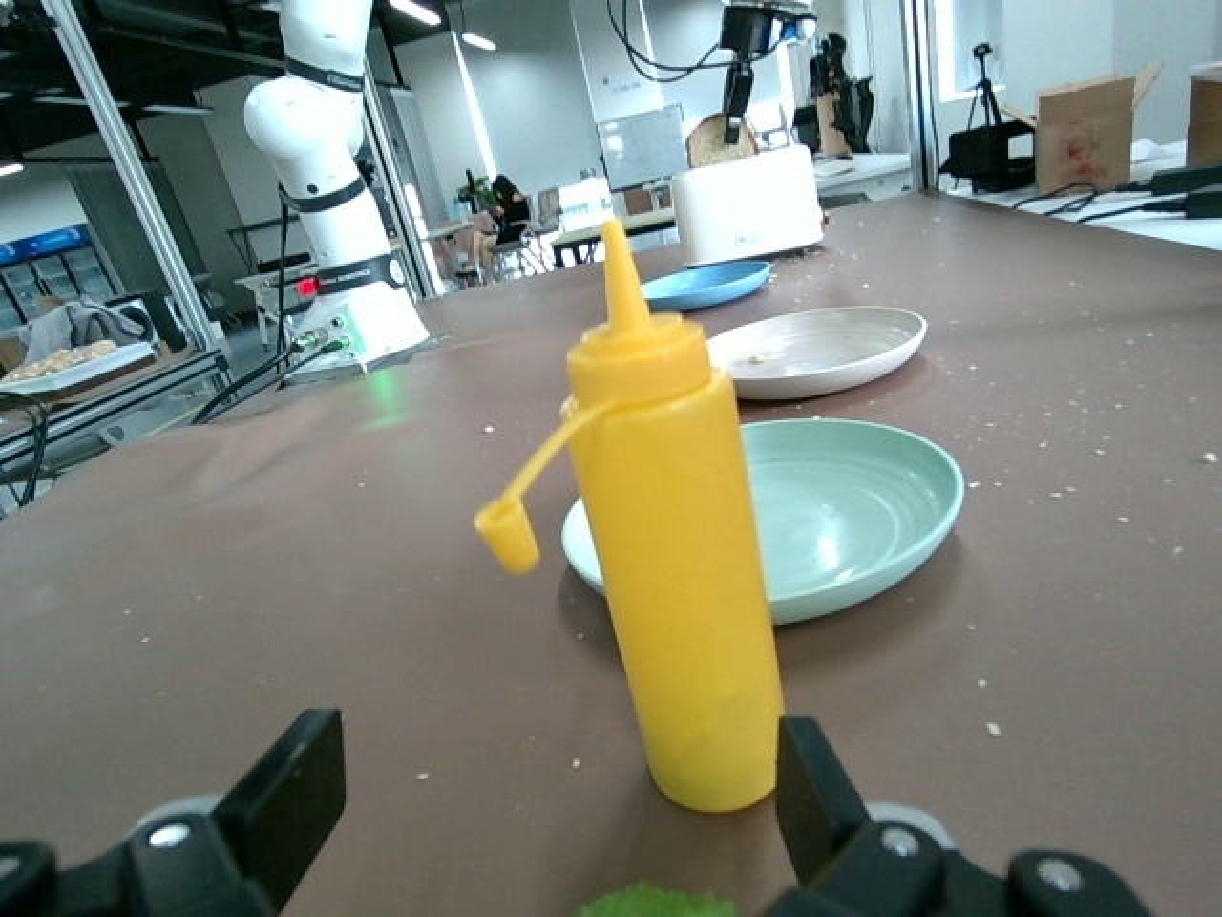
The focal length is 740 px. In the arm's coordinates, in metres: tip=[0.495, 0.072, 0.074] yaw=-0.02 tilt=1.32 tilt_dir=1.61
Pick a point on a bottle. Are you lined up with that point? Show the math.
Bottle: pixel (678, 574)
Spot straight below the gripper: (567, 731)
Offset right in the picture ≈ 0.030 m
Offset up in the picture ≈ 0.046 m
Picture right, in the arm's axes = (cos(yaw), sin(yaw)) = (cos(-0.02), sin(-0.02)) = (1.000, -0.020)
Picture up, in the arm's axes = (-sin(yaw), cos(yaw)) = (0.020, 1.000)
Move = offset right × picture right + offset up × picture up = 0.030 × (1.000, -0.020) + 0.046 × (0.020, 1.000) = (0.031, 0.045) m
New position = tip + move = (0.495, 0.072) + (0.031, 0.045) = (0.526, 0.117) m
Distance to move = √(0.031² + 0.045²) = 0.055 m
Lined up (within 0.02 m)? 0.055 ≥ 0.02, so no
